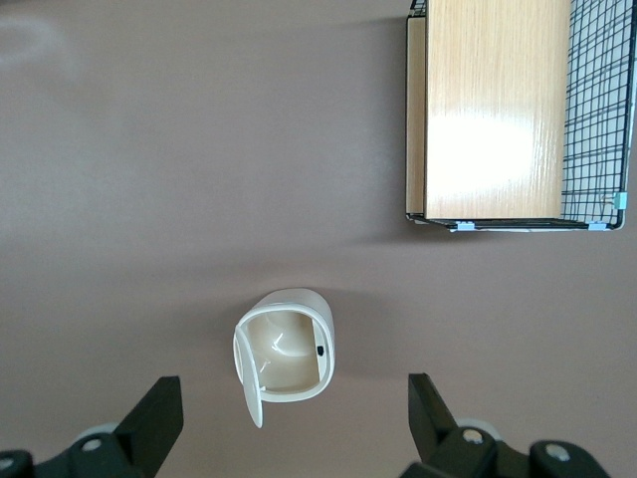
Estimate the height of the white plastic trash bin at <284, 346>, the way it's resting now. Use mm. 232 mm.
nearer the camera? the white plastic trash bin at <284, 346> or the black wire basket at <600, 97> The black wire basket.
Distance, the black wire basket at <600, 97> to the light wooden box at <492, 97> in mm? 105 mm.
